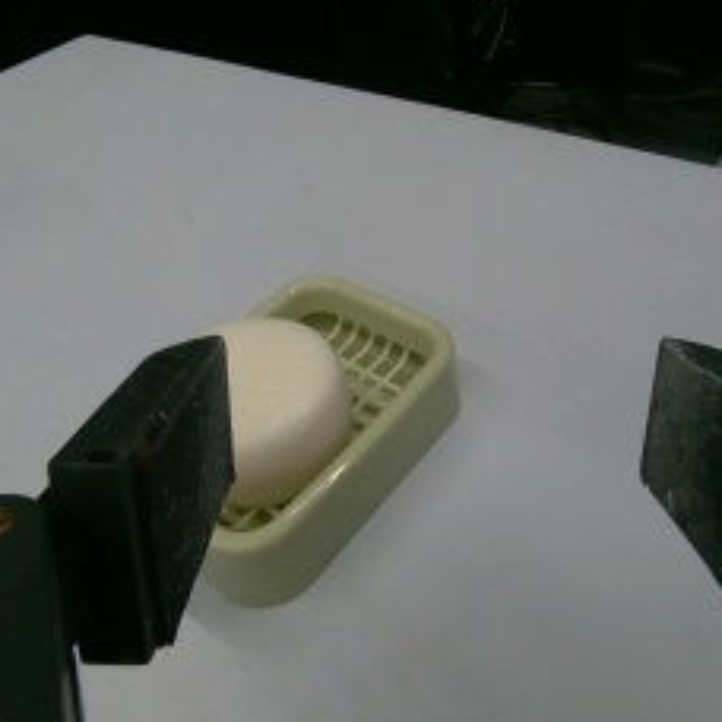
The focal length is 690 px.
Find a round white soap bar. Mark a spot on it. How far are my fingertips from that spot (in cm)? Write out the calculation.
Where the fingertips would meet: at (436, 400), depth ≈ 11.2 cm
Round white soap bar: at (286, 378), depth ≈ 22.6 cm
Ahead = object depth − fingertip depth = 22.6 − 11.2 = 11.4 cm
Right of the fingertips ≈ -4.0 cm
Down from the fingertips ≈ -0.1 cm
Distance = √(ahead² + right² + down²) = √(11.4² + (-4.0)² + (-0.1)²) = 12.1 cm
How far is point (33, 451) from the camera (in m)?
0.285
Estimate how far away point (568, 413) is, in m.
0.273
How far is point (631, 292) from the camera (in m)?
0.320
